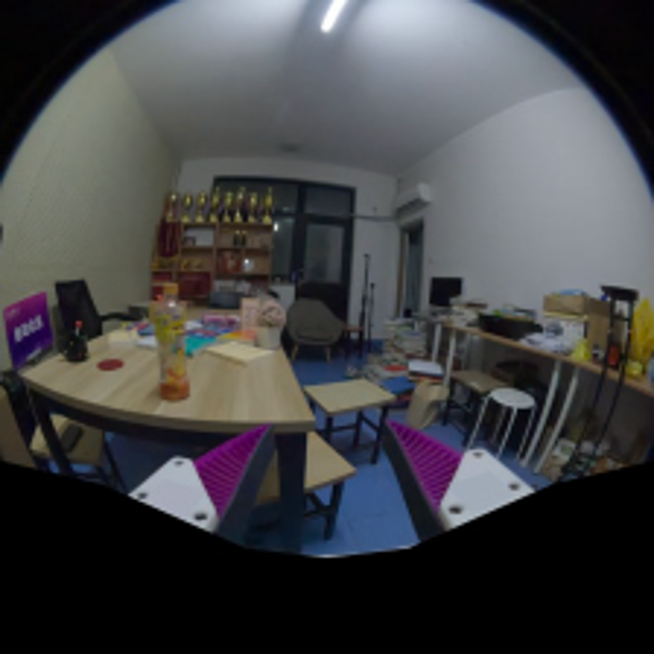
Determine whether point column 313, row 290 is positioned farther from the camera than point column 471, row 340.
yes

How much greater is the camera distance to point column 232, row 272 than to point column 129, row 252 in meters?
Just about 0.99m.

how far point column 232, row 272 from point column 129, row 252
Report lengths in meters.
Just about 1.50m.

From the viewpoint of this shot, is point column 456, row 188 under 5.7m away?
yes

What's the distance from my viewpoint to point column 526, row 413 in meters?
I'd estimate 1.51m.

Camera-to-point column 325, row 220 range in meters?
Close to 3.98m.

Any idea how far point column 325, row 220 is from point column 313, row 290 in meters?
Close to 1.19m.

